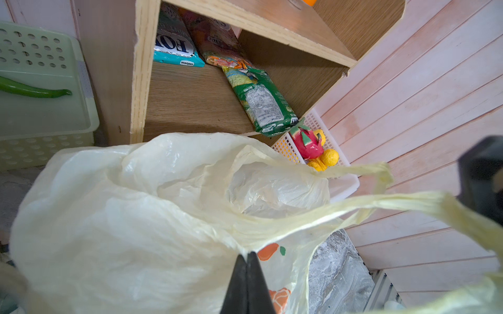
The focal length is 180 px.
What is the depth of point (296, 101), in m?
0.370
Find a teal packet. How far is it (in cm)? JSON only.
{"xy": [175, 50], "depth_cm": 26.6}
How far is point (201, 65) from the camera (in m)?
0.303
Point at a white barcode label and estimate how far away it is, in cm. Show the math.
Location: (261, 100)
Opposite edges: (254, 88), (272, 122)
Span in the image = sqrt((272 - 254)**2 + (122 - 88)**2) = 38 px
Real span ~ 6.5 cm
Depth = focal length * real span / span in the image = 180 * 6.5 / 38 = 30.8 cm
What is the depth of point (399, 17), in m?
0.238
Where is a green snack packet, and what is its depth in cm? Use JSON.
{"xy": [273, 117], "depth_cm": 30.0}
